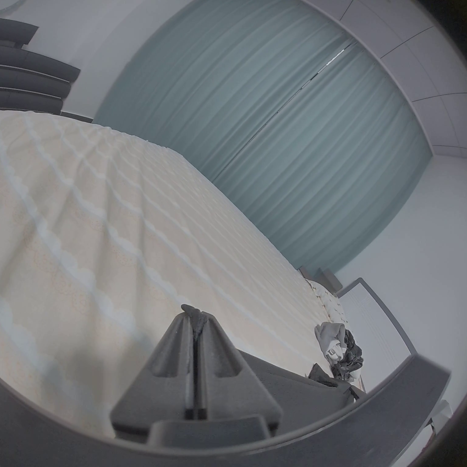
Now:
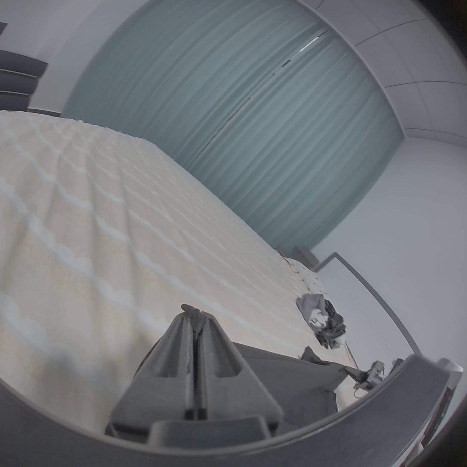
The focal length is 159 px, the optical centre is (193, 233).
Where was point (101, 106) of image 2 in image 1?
[132, 115]
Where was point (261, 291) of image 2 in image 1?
[278, 317]
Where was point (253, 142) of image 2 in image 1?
[281, 157]
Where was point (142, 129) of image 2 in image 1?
[171, 139]
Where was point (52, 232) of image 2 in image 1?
[60, 238]
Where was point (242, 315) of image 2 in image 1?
[254, 345]
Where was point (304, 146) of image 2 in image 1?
[333, 163]
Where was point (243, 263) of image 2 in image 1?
[263, 285]
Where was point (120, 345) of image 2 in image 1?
[110, 367]
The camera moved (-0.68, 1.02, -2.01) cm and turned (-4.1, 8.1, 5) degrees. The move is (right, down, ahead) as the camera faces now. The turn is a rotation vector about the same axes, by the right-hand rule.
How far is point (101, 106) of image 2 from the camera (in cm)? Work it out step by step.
Same point in image 1: (132, 115)
Lens distortion: too large to triangulate
Depth ~ 128.0 cm
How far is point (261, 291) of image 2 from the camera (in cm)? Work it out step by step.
Same point in image 1: (278, 317)
Lens distortion: too large to triangulate
Depth ~ 43.3 cm
